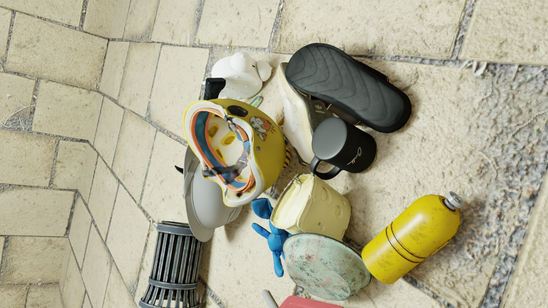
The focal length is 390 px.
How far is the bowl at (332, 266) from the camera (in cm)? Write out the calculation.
Endpoints: (286, 239), (362, 288)
Real size ≈ 15.2 cm
Size in the image = √((362 − 286)² + (288 − 239)²) = 90 px
Distance = focal length × real size / size in the image = 390 × 15.2 / 90 = 65.9 cm
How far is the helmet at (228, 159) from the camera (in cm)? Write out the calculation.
Endpoints: (233, 99), (233, 207)
Real size ≈ 22.8 cm
Size in the image = 207 − 99 = 108 px
Distance = focal length × real size / size in the image = 390 × 22.8 / 108 = 82.3 cm
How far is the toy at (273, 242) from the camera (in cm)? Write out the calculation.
Endpoints: (251, 205), (282, 268)
Real size ≈ 14.8 cm
Size in the image = √((282 − 251)² + (268 − 205)²) = 70 px
Distance = focal length × real size / size in the image = 390 × 14.8 / 70 = 82.5 cm
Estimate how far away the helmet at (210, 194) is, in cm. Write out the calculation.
Endpoints: (185, 153), (239, 215)
Real size ≈ 20.4 cm
Size in the image = √((239 − 185)² + (215 − 153)²) = 82 px
Distance = focal length × real size / size in the image = 390 × 20.4 / 82 = 97.0 cm
